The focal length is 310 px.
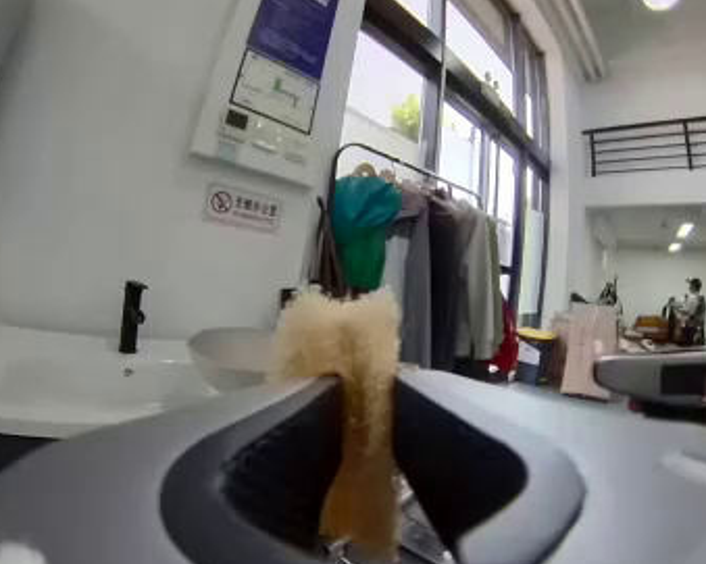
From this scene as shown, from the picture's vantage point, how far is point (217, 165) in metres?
0.85

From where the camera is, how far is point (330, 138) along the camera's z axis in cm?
105.6

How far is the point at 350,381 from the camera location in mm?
110

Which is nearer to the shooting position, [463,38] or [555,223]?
[463,38]

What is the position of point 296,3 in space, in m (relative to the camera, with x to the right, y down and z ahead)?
(-0.213, -1.006, 0.854)

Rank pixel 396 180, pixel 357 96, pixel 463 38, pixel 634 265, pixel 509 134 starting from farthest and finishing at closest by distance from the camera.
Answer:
pixel 634 265, pixel 509 134, pixel 463 38, pixel 357 96, pixel 396 180

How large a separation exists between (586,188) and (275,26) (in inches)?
194.09

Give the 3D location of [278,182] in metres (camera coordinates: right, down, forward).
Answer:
(-0.253, -0.330, 0.992)

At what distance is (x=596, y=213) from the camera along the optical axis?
4221 mm

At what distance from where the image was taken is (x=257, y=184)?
3.116ft

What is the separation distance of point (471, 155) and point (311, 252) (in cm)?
192.5

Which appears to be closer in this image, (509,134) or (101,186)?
(101,186)

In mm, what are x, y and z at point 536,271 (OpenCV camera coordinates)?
(2253, -70, 3553)

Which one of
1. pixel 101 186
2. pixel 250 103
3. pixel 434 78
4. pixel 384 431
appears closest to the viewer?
pixel 384 431

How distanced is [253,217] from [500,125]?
2587 millimetres

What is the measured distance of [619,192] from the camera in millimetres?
3540

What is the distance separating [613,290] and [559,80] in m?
3.00

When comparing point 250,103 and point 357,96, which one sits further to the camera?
point 357,96

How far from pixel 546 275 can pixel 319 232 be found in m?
3.59

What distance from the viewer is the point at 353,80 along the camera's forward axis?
5.026ft

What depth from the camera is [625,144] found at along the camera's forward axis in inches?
134.03

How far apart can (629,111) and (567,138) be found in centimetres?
142.8

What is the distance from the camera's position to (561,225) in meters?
3.46
